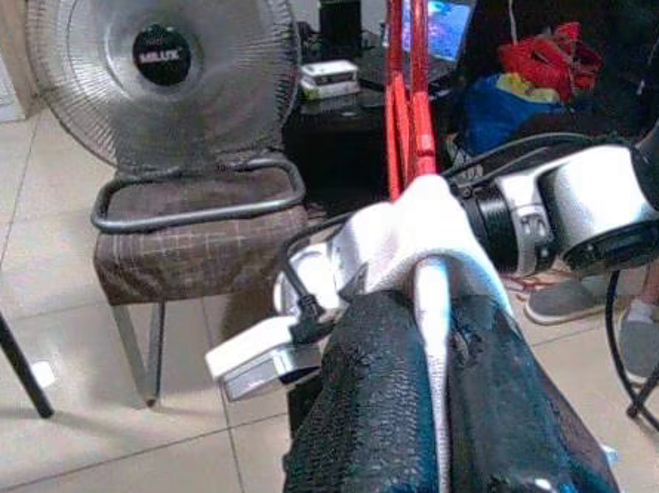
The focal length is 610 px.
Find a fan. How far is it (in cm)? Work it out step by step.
Position in the image: (163, 42)
Opposite edges: (38, 83), (298, 49)
Apparent span = √((298 − 38)² + (83 − 49)²) = 262 px
Physical span ≈ 44.6 cm
Distance = focal length × physical span ÷ apparent span = 610 × 44.6 ÷ 262 = 103.8 cm
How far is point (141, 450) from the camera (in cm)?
124.3
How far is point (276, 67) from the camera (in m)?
1.105
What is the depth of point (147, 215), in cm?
116.4
